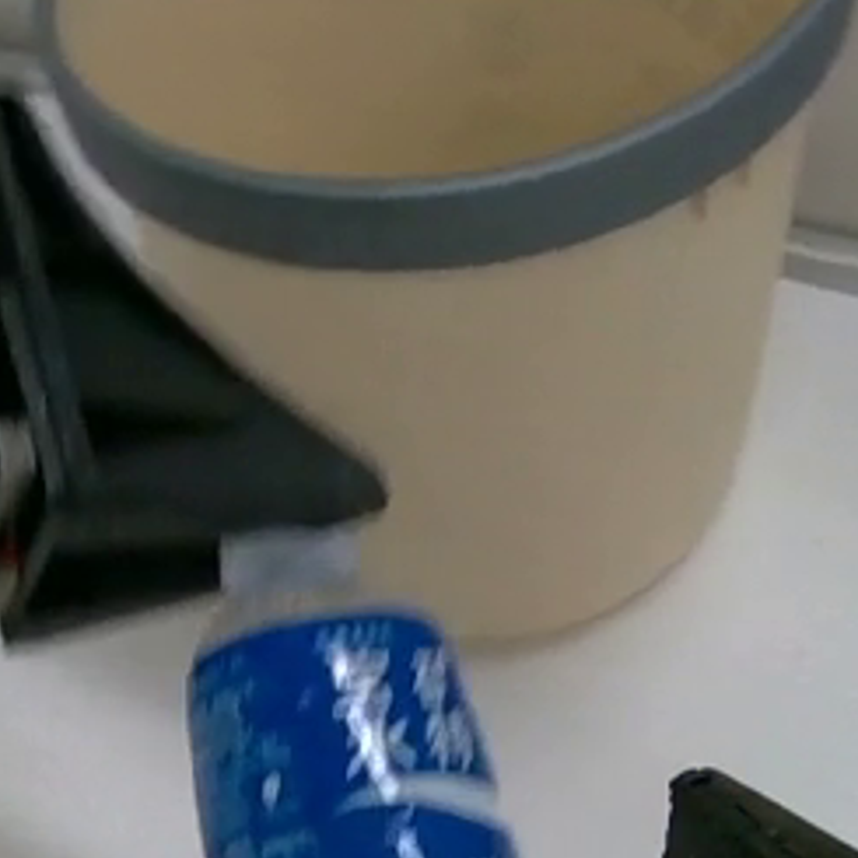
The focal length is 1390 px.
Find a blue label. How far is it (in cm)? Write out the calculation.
Position in the image: (348, 803)
Endpoints: (201, 818), (484, 753)
Span in the image = √((484 - 201)² + (818 - 753)²) = 290 px
True span ≈ 6.0 cm
Distance from the camera = focal length · true span / span in the image = 1390 · 6.0 / 290 = 28.8 cm
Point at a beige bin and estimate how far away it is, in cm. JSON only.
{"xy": [439, 68], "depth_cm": 55.6}
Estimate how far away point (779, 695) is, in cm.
51.7
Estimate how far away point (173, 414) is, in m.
0.29
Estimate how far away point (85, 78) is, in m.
0.40
